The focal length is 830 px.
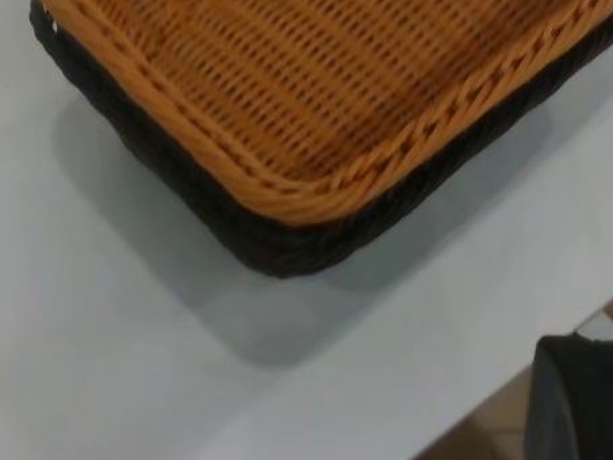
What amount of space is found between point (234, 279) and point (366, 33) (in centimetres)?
14.6

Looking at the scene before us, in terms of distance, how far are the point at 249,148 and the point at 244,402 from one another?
124mm

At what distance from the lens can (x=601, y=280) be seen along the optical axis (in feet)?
1.460

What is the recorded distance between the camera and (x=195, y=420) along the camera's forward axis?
40.0 centimetres

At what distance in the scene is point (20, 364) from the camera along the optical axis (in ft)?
1.334

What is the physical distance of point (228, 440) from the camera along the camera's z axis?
15.61 inches

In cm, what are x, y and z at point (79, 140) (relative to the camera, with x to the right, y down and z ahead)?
(-13.0, -5.1, 46.8)

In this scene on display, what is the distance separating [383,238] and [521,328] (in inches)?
3.30

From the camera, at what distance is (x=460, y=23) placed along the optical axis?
0.438 meters

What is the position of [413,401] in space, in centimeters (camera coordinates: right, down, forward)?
(5.2, 8.4, 41.0)

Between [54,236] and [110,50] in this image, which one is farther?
[54,236]

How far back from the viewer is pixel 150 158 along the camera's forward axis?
354 mm

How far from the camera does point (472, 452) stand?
1.312 ft

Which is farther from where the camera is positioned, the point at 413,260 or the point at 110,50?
the point at 413,260

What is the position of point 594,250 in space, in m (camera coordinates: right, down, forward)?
(0.154, 0.011, 0.453)

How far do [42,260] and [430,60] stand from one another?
0.228 m

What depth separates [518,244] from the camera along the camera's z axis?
0.453 metres

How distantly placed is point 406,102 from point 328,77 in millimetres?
42

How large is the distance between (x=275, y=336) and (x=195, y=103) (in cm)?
12.4

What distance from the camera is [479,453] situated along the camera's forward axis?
40.0 cm

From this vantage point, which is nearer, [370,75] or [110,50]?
[110,50]
